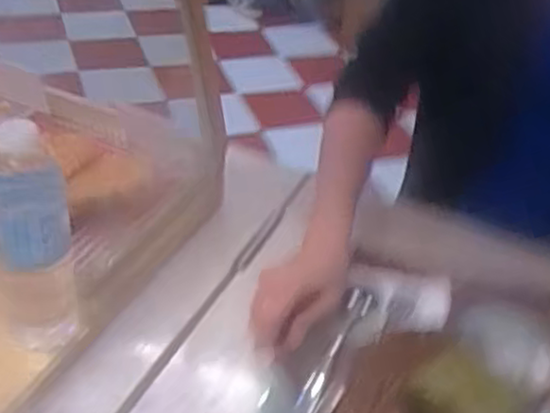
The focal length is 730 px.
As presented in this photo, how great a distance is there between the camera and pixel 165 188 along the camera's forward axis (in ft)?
2.640

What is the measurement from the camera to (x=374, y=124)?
996 mm

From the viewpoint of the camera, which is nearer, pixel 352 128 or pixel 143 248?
pixel 143 248

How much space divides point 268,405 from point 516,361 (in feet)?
0.785

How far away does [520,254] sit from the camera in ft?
2.792

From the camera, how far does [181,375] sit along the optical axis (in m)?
0.687

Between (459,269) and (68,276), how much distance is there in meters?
0.441

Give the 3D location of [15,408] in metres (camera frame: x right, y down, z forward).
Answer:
(-0.215, 0.168, 0.620)

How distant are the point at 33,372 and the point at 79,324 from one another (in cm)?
5.6

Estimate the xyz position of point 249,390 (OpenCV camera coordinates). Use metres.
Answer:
(-0.022, 0.166, 0.666)

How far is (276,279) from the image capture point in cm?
75.5

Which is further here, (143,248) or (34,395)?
(143,248)

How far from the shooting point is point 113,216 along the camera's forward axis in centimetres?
73.4

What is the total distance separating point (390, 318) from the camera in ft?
2.508

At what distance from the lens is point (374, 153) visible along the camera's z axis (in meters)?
1.010

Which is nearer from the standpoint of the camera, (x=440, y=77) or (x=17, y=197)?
(x=17, y=197)

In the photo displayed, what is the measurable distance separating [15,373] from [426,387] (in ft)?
1.161

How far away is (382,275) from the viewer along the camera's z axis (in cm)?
79.0

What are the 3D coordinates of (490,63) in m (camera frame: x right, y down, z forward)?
(0.290, -0.192, 0.973)

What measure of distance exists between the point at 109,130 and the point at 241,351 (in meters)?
0.316

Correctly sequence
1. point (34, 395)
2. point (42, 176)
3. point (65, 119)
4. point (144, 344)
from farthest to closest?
point (65, 119) > point (144, 344) > point (34, 395) > point (42, 176)

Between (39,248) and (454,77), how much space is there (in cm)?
67.2

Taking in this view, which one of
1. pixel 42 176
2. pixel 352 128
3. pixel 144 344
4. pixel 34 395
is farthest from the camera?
pixel 352 128
